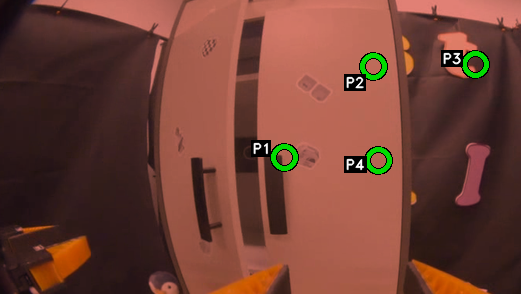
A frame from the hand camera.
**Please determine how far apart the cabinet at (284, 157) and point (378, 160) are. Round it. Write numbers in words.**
six inches

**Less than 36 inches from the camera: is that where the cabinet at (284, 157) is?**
yes

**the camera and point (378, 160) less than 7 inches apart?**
no

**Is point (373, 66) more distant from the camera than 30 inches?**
no

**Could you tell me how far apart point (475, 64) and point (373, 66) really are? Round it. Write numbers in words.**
thirty-two inches

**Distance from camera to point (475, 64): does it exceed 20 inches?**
yes

